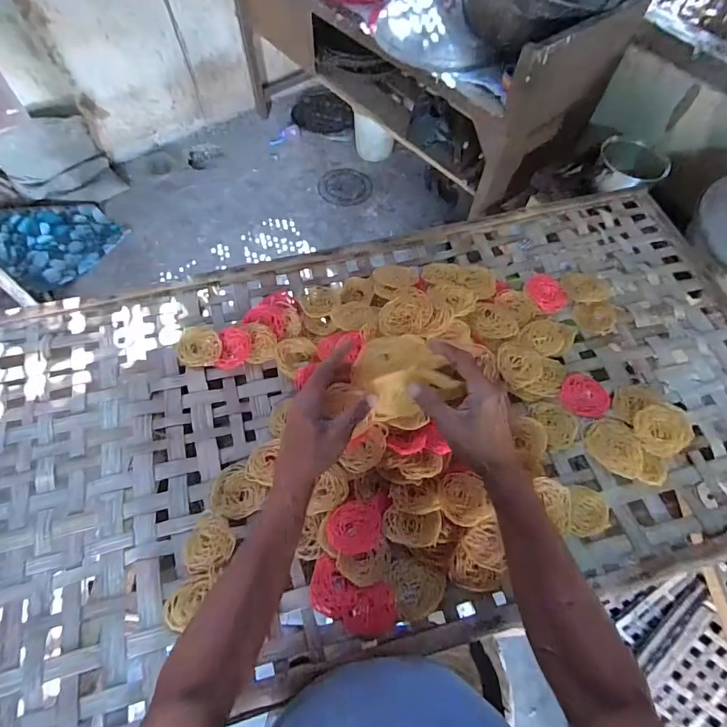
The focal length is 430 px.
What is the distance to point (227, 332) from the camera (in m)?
0.649

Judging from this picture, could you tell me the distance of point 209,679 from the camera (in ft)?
1.163

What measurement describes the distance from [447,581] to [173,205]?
78.04 inches

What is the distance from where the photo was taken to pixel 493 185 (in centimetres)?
132.3

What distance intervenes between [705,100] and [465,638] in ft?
4.948

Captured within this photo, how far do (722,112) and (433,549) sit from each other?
1449 mm

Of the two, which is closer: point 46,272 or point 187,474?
point 187,474

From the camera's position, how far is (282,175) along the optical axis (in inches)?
79.69

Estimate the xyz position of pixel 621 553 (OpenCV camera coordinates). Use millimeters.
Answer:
(315, 233, 523)

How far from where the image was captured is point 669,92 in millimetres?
1240

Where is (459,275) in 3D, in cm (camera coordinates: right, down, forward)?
(16.1, -14.7, 71.8)

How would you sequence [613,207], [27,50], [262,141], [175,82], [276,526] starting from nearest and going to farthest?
1. [276,526]
2. [613,207]
3. [27,50]
4. [175,82]
5. [262,141]

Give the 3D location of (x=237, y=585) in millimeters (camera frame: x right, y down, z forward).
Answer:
(-115, 202, 388)

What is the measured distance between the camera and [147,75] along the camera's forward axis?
1810 millimetres

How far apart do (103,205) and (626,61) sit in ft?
6.474

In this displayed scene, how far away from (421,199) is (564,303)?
56.44 inches

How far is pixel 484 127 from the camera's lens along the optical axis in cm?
125.1

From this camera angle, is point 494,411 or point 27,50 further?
point 27,50

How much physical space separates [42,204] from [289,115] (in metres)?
1.233

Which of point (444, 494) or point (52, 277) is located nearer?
point (444, 494)

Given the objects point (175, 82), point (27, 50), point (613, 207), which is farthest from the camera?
point (175, 82)

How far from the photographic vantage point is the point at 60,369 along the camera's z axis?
62.0cm

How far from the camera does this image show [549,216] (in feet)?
2.565
